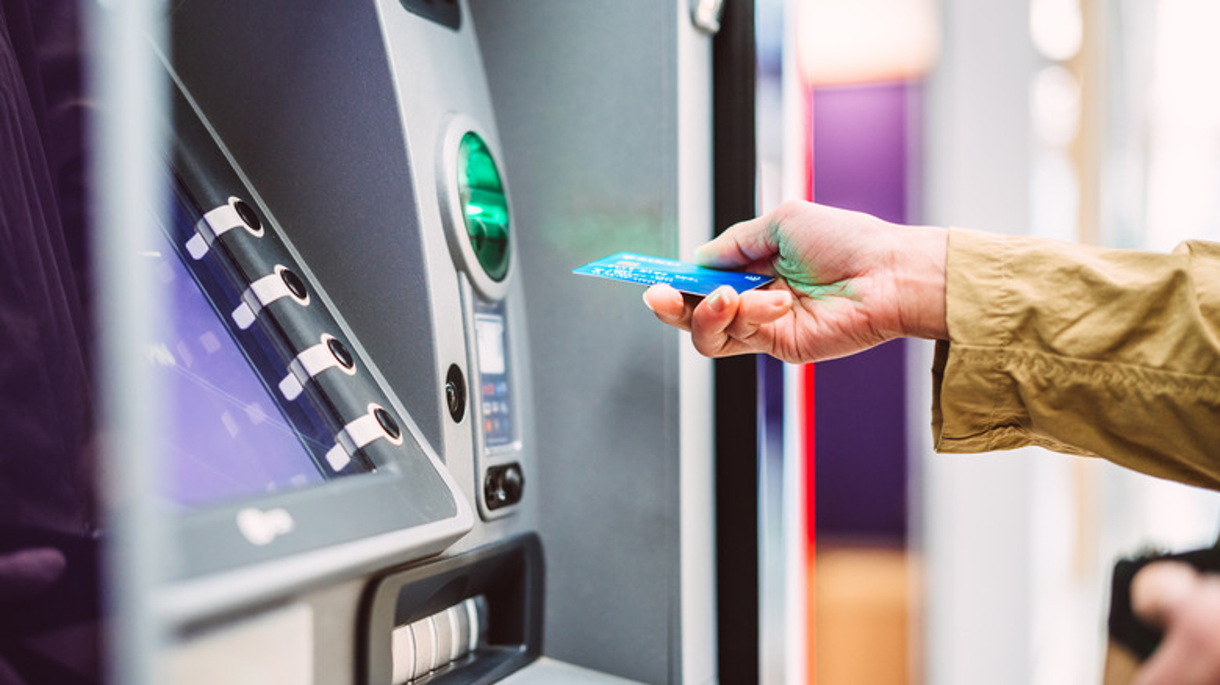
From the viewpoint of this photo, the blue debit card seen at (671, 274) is 0.44 metres away.
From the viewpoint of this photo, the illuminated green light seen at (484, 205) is 0.49 metres away.
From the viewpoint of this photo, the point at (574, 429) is 0.51 metres away.
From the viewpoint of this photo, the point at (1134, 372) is 0.43 metres away.
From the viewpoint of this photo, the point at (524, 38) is 0.51 metres away.
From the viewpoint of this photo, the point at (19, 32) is 0.42 metres away.
